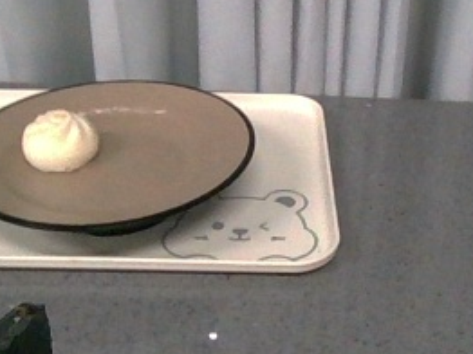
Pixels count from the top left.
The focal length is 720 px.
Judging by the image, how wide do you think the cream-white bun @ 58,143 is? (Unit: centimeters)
The true width of the cream-white bun @ 58,143 is 5.7 cm.

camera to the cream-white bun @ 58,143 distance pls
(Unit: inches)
The distance from the camera to the cream-white bun @ 58,143 is 21.4 in.

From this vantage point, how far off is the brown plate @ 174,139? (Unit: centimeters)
The range from the camera to the brown plate @ 174,139 is 60.4 cm.

